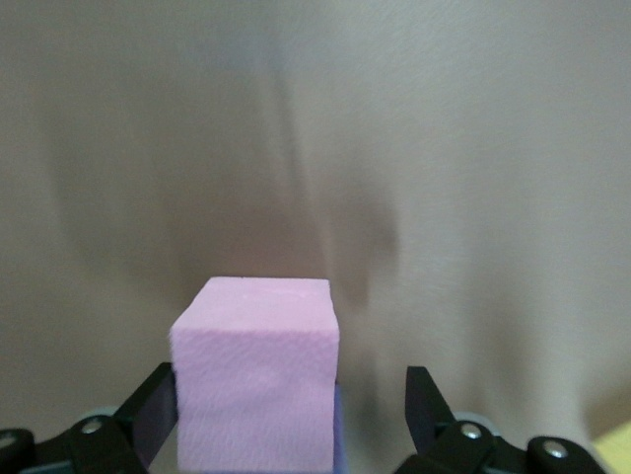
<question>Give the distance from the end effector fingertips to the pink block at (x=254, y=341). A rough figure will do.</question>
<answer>4 cm</answer>
